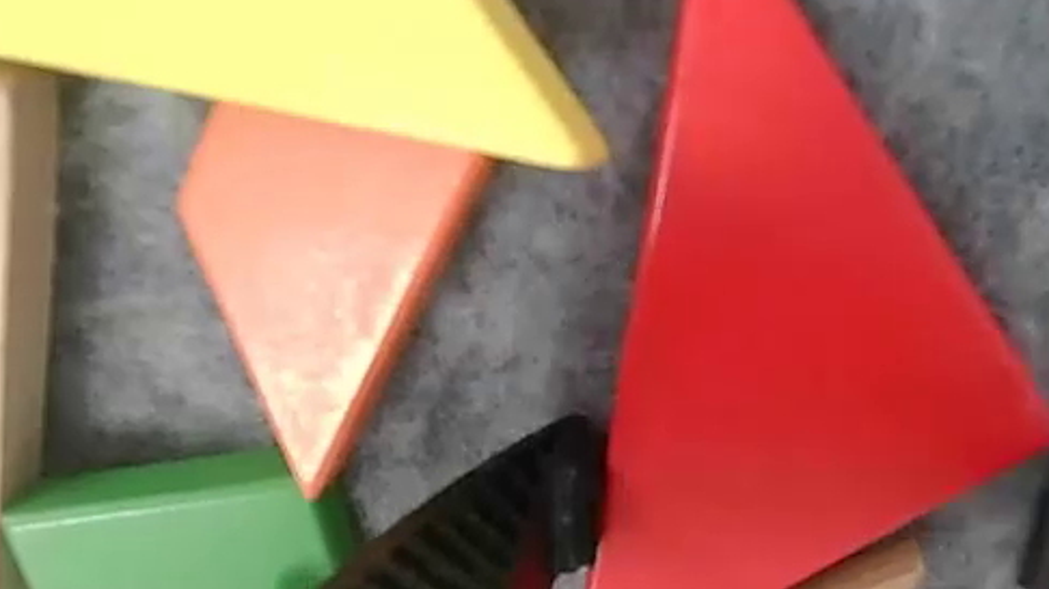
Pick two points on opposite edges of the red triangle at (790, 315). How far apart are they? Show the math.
Physical size ≈ 4.1 cm
Edge pixels: (636, 289), (1019, 354)
Apparent size = √((1019 − 636)² + (354 − 289)²) = 388 px
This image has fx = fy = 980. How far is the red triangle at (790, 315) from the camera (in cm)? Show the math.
Depth = focal length × physical size / apparent size = 980 × 4.1 / 388 = 10.4 cm
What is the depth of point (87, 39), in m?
0.08
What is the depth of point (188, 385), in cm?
11.7
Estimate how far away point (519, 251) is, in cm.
10.8
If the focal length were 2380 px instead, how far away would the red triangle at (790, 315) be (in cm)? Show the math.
Depth = focal length × physical size / apparent size = 2380 × 4.1 / 388 = 25.1 cm
